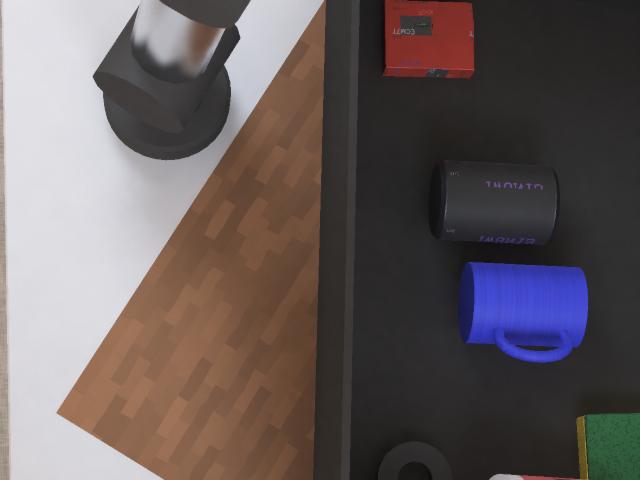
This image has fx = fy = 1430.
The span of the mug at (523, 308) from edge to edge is 0.4 feet.
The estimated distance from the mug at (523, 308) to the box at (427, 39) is 0.9 feet.
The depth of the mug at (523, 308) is 4.2 feet.
